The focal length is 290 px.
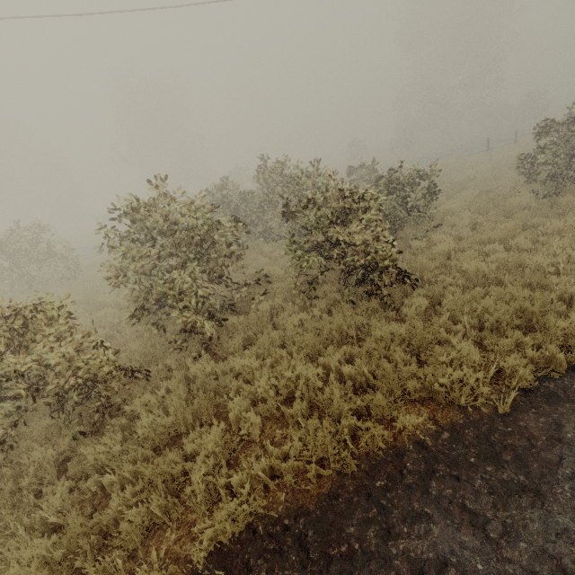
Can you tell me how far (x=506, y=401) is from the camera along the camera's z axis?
4.14 metres

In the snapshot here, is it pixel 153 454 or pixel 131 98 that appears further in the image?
pixel 131 98

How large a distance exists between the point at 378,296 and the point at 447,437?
350 cm

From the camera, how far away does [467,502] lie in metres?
3.21

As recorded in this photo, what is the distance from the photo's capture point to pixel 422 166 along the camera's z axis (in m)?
23.5

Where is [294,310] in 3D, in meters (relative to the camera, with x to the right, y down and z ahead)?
(0.17, 0.58, 7.26)

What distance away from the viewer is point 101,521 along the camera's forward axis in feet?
11.8

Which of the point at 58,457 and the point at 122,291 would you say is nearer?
the point at 58,457

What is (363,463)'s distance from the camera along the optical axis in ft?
12.5

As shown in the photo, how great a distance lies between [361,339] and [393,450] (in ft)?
8.18

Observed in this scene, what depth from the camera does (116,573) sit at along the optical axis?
3244 mm

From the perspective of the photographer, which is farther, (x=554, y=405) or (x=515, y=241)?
(x=515, y=241)

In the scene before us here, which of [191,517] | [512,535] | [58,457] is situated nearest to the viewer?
[512,535]

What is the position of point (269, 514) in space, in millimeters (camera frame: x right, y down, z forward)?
(-226, 2786, 3531)

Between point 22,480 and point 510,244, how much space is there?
11.4 metres

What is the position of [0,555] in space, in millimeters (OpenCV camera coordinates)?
(-3567, 3332, 3572)

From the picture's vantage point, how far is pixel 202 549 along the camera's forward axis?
3.36m

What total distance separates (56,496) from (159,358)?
3.10 meters

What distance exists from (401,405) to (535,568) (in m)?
1.84

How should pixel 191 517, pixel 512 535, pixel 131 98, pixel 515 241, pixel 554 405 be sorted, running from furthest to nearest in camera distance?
pixel 131 98 > pixel 515 241 > pixel 554 405 > pixel 191 517 > pixel 512 535

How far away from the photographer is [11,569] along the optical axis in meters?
3.16
